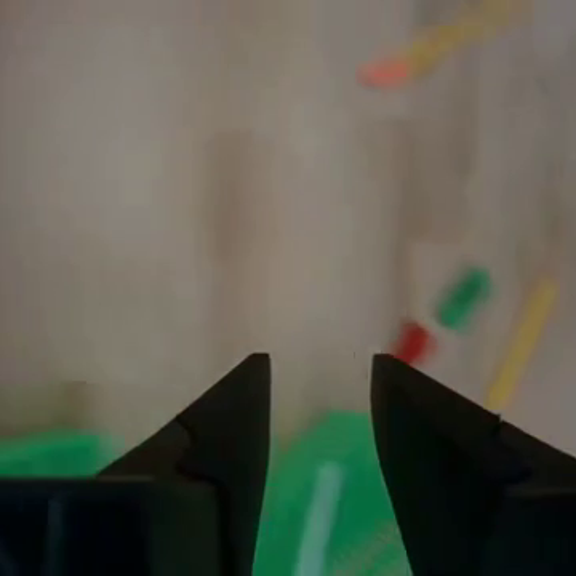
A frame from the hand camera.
Need to know: does aligning with the red eraser near (415, 343) require a leftward move of the jaws? (Y/N)
N.
What's the approach distance from the fingertips to the long yellow pencil near (540, 304) (meters)? A rough figure will do. Number only.
0.28
Sideways adjustment for the green eraser near (468, 293) (meters)? A rough figure will do. Number only. Use signs: + is right.
0.12
Estimate how much forward motion is left before the fingertips come level with the red eraser near (415, 343). (Unit: meters) A rough figure will do. Number only.
0.22
How much approach distance remains between the fingertips and the green eraser near (468, 293) (meters)? A rough figure will do. Number only.
0.25
